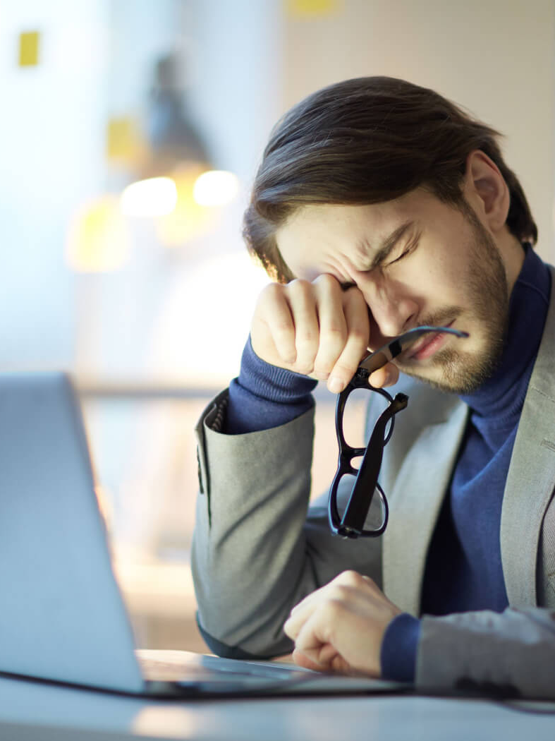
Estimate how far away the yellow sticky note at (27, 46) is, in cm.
414.8
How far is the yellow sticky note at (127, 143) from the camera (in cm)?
468.8
